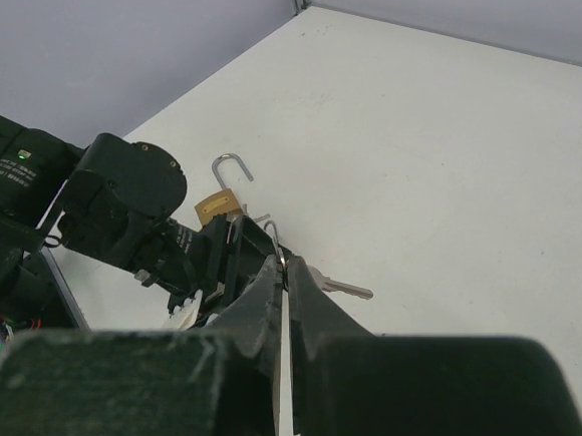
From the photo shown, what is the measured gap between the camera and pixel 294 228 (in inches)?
19.23

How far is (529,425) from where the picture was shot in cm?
3.0

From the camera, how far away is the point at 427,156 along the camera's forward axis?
502 mm

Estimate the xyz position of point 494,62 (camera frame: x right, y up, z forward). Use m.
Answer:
(0.306, 0.235, 0.584)

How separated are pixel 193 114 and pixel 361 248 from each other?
17.02 inches

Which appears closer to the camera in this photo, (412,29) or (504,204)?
(504,204)

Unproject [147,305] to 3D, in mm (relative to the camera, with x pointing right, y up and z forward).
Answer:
(-176, -106, 474)

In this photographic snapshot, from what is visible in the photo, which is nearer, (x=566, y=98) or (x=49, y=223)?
(x=49, y=223)

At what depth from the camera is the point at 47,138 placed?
29.4cm

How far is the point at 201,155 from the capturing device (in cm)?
62.8

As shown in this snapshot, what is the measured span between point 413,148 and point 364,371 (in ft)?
1.71

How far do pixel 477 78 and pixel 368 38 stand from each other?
23.1cm

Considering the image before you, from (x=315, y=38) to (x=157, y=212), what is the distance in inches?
24.73

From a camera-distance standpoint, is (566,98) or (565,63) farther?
(565,63)

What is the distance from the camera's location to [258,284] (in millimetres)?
111

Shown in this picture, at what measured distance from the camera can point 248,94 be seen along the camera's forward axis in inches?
27.70

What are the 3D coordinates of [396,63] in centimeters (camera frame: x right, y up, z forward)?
(17.5, 25.6, 64.5)

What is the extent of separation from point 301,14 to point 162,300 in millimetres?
686

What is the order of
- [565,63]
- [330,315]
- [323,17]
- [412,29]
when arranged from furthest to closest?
[323,17] > [412,29] > [565,63] > [330,315]

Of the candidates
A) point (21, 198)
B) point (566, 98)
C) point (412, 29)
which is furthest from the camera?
point (412, 29)

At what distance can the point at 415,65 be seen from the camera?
629mm

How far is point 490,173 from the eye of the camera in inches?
18.17

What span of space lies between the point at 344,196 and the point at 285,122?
19.4 cm
